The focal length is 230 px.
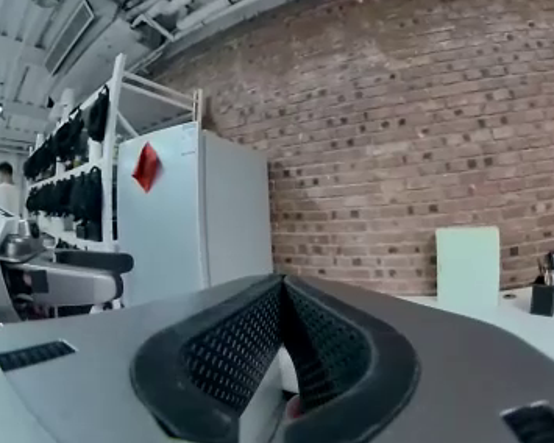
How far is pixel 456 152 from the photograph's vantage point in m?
0.851

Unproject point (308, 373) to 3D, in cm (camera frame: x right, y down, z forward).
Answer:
(1.2, 6.5, 9.7)

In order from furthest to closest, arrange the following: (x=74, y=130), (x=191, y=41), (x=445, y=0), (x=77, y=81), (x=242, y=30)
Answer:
(x=77, y=81)
(x=191, y=41)
(x=242, y=30)
(x=74, y=130)
(x=445, y=0)

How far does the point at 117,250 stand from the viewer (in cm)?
100.6

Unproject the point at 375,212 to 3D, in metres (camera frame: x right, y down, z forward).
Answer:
(0.462, -0.028, 1.067)

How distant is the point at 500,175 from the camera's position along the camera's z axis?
775mm

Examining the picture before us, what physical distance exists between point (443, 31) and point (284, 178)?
114.5 centimetres

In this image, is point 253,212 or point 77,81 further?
point 77,81

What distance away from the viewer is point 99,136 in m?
0.940

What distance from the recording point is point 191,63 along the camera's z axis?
151.9 cm

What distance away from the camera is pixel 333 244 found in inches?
46.57

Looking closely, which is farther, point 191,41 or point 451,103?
point 191,41

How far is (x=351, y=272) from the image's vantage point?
1156 mm

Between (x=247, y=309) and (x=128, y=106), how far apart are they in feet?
5.300

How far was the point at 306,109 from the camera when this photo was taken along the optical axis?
3.767ft

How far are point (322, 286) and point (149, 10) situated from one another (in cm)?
198.7

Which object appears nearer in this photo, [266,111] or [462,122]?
[462,122]

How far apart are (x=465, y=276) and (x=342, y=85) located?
3.451ft

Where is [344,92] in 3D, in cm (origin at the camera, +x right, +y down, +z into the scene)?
(34.1, -64.2, 104.1)

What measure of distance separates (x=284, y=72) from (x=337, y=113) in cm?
42.4

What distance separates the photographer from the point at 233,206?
3.122ft

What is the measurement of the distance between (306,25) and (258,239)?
1249 mm

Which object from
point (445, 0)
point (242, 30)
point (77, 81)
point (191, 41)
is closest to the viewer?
point (445, 0)
